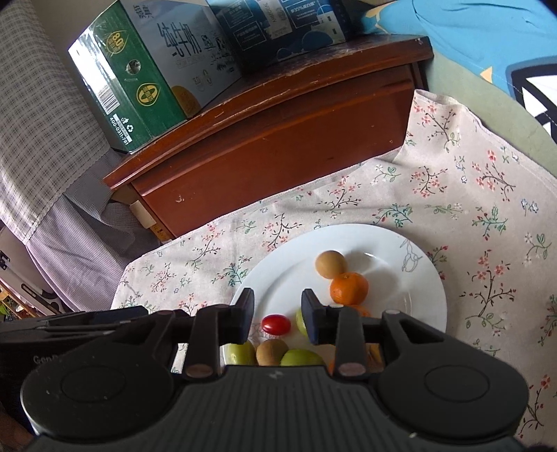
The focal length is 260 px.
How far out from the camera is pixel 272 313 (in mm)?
247

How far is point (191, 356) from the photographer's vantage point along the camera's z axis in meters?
0.06

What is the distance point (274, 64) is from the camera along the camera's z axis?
1.368 feet

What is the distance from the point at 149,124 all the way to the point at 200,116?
7.3 centimetres

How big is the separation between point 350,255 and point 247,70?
46.1 centimetres

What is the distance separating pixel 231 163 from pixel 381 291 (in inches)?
9.71

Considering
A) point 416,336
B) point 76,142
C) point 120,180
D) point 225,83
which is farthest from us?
point 76,142

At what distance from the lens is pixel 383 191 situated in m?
0.30

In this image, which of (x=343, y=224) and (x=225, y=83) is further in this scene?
(x=225, y=83)

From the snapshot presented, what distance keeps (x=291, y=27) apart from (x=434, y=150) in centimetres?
34.7

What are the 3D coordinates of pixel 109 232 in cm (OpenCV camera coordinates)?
(-38.8, -0.4, 52.2)

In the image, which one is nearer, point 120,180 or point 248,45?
point 120,180

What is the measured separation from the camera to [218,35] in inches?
16.28

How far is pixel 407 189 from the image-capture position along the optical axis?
0.933 feet

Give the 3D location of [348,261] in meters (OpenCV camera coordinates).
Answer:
(0.073, 0.027, 0.249)

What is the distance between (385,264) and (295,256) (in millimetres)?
98

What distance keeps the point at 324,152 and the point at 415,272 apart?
0.20m

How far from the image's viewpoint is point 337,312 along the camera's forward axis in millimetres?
98

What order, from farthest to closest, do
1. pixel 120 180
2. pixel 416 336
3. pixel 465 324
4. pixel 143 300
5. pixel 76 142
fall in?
pixel 76 142, pixel 143 300, pixel 120 180, pixel 465 324, pixel 416 336

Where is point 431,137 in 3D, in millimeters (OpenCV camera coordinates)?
(190, -117, 256)

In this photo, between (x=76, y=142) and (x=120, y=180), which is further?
(x=76, y=142)

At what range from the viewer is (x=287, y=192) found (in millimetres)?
366

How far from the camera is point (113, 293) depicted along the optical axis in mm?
578
